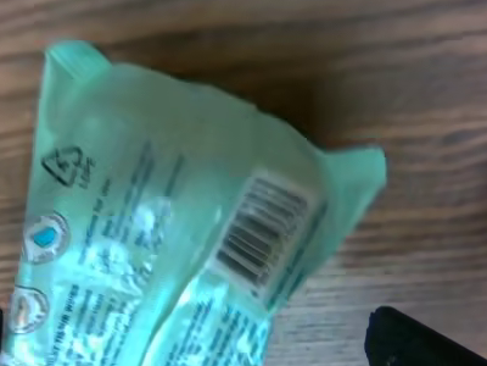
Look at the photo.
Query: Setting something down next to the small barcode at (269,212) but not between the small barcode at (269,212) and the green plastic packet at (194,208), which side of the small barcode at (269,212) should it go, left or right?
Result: right
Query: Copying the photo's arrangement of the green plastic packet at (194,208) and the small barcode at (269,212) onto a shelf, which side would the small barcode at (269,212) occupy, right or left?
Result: right
